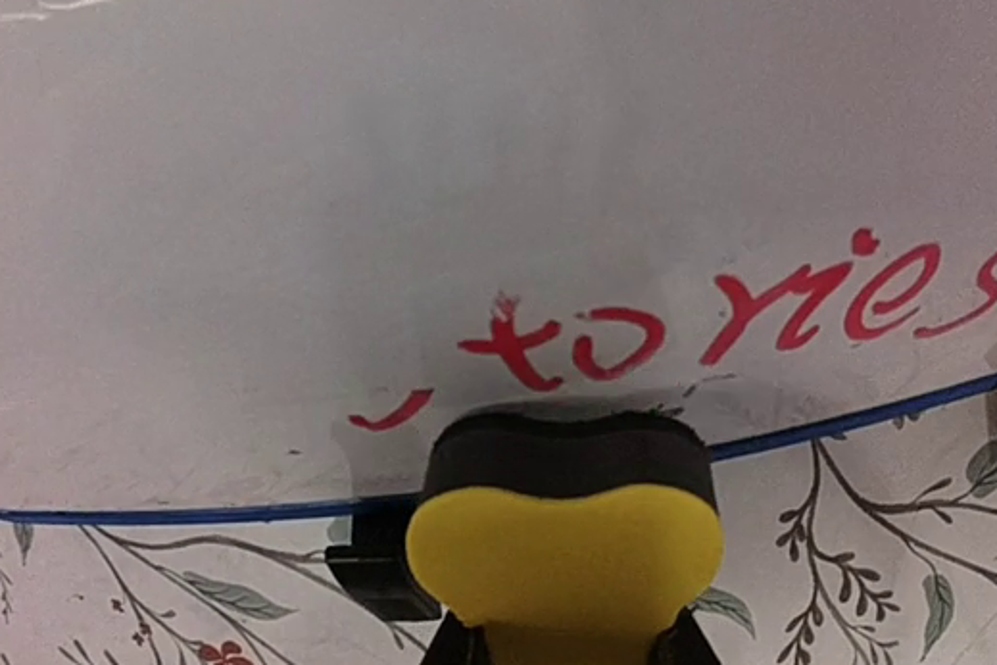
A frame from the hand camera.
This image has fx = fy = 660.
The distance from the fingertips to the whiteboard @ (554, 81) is 7.8 centimetres.
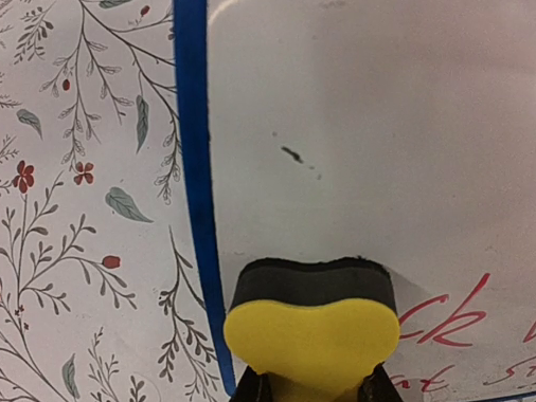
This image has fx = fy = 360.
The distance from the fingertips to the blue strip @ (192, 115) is 7.5 centimetres.
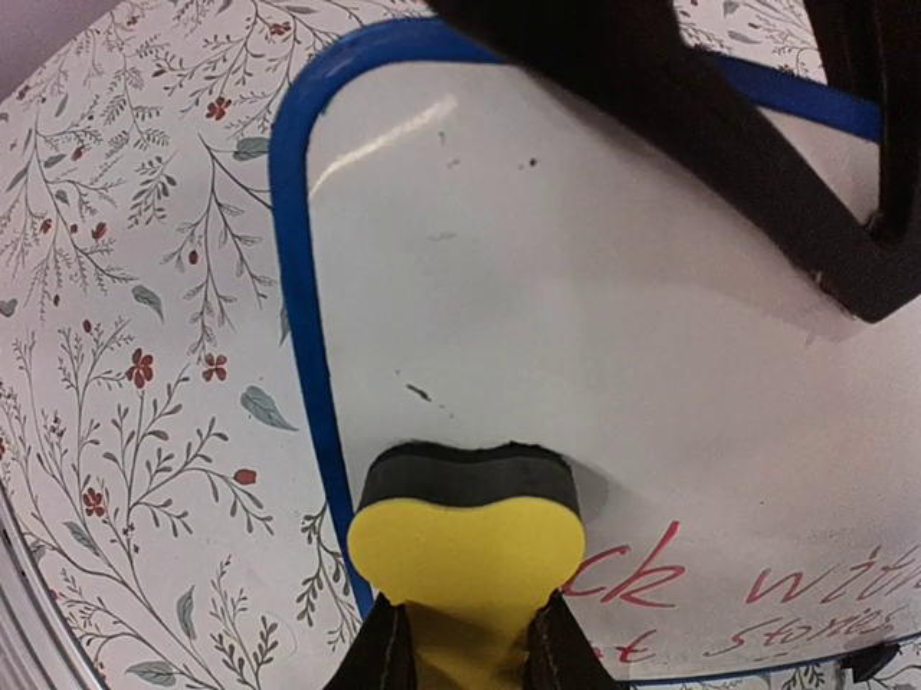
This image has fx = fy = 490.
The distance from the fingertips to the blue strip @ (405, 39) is 9.9 centimetres.
